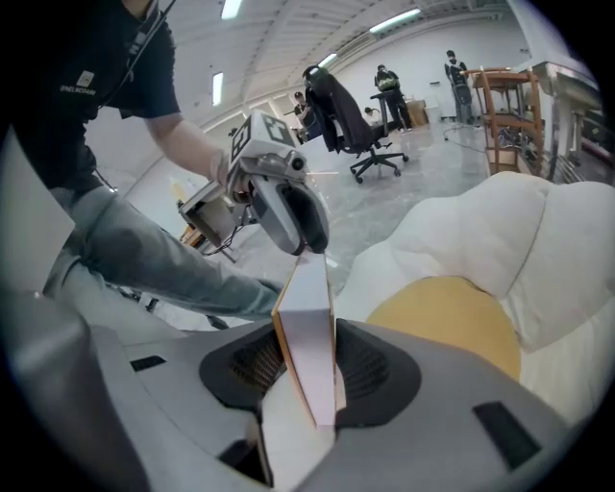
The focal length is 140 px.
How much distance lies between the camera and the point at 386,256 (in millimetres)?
367

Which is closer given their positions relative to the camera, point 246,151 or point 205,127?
point 246,151

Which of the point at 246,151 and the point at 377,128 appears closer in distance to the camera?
the point at 246,151

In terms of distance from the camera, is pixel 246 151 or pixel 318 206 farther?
pixel 318 206

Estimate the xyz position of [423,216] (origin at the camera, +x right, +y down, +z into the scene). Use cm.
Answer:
(29.1, -7.9, 32.2)

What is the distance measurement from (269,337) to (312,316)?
0.031m

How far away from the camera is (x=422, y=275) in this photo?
280 millimetres

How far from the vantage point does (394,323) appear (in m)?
0.243

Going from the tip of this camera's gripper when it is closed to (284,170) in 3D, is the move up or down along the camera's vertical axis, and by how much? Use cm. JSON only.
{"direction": "up", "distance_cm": 14.8}

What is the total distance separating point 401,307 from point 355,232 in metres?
0.710

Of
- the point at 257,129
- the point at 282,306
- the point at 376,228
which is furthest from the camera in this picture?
the point at 376,228

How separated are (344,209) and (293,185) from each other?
1052 millimetres

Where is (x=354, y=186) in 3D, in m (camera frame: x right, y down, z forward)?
(0.421, -0.596, 1.358)

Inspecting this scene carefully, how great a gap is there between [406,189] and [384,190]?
180mm

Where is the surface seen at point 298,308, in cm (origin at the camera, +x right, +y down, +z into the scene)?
(-0.8, 3.7, 8.2)

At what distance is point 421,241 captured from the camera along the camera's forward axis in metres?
0.303

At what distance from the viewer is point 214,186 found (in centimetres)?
115.0

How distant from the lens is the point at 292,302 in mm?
88

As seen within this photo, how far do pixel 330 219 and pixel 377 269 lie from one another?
0.834 m

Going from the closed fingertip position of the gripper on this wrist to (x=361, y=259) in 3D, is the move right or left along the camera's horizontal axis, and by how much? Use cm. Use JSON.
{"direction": "right", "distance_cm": 15.3}

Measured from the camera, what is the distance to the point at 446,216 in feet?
0.870

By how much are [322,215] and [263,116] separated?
0.146m

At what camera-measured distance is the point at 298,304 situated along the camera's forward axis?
0.284ft

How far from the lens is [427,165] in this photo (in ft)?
3.543

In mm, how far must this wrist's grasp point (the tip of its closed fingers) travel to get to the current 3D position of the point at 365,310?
253

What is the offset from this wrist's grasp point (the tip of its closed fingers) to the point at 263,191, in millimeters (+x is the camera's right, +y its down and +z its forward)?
(-42, -109, 32)

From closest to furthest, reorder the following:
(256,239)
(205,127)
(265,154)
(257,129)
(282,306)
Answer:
(282,306)
(257,129)
(265,154)
(256,239)
(205,127)
